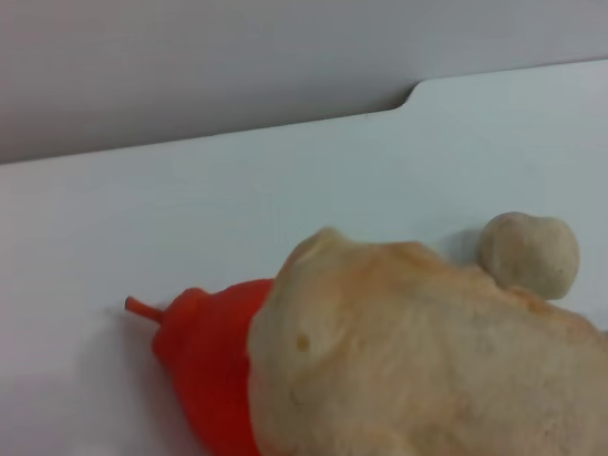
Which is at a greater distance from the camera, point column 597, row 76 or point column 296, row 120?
Point column 597, row 76 is deeper.

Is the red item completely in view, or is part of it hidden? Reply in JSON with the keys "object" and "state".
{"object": "red item", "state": "partly hidden"}

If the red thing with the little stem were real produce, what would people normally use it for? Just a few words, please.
Eating or cooking

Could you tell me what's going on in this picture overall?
A large, lumpy tan object fills much of the lower part of the view, with a red, stemmed item that looks like a fruit or vegetable at its left. A small, roundish beige object sits behind it toward the right. They are on a plain white surface with a pale grey area behind it.

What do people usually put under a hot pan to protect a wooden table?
A trivet or heatproof mat

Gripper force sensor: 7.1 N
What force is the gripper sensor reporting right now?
The gripper force sensor is reading 7.1 N.

